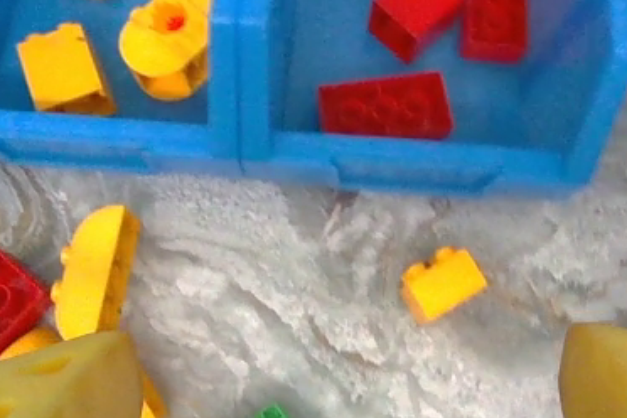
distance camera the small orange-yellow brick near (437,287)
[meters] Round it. 0.29 meters
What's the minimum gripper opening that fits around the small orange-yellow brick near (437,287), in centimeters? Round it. 2 centimeters
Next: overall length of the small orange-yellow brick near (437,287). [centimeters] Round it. 4 centimeters
